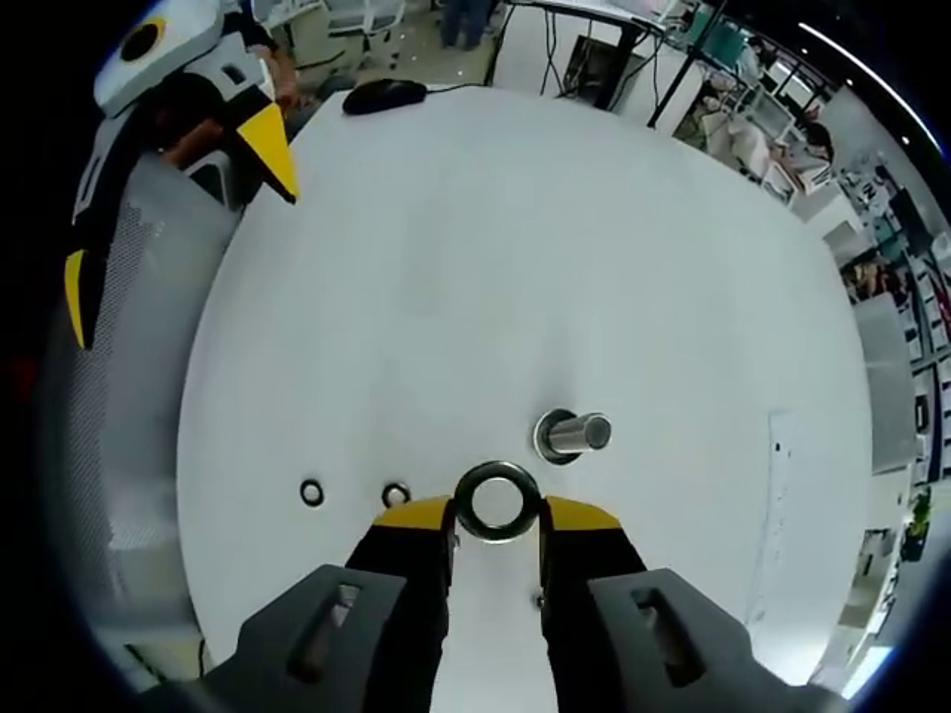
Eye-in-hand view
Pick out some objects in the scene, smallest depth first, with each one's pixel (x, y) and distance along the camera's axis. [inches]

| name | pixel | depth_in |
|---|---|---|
| small black ring | [532, 499] | 4.9 |
| metal peg with base | [560, 435] | 6.4 |

